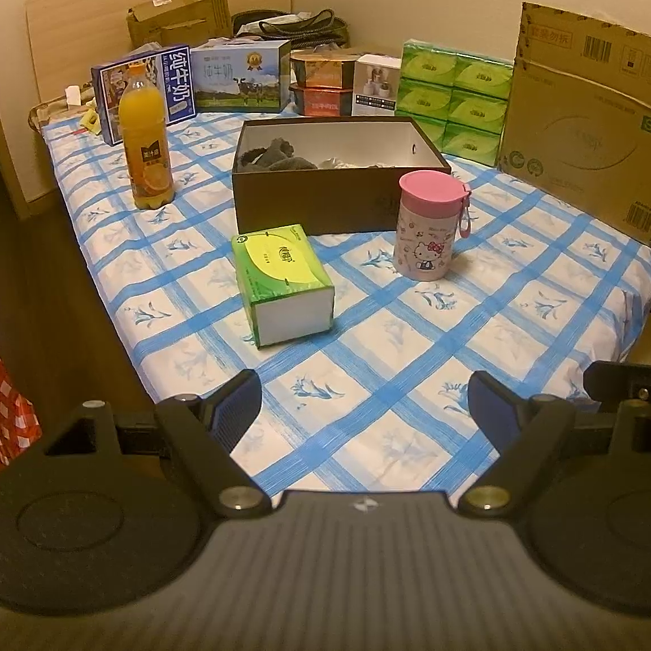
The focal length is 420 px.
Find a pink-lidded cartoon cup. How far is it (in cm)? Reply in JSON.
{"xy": [434, 198], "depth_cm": 53.7}
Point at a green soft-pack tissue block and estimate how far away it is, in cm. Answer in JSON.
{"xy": [468, 108], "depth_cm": 89.4}
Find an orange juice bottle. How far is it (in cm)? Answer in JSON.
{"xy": [142, 106], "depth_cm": 62.3}
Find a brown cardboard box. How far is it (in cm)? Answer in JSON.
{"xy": [603, 103], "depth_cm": 66.1}
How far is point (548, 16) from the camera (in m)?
0.659
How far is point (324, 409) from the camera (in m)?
0.437
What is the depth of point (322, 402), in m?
0.445
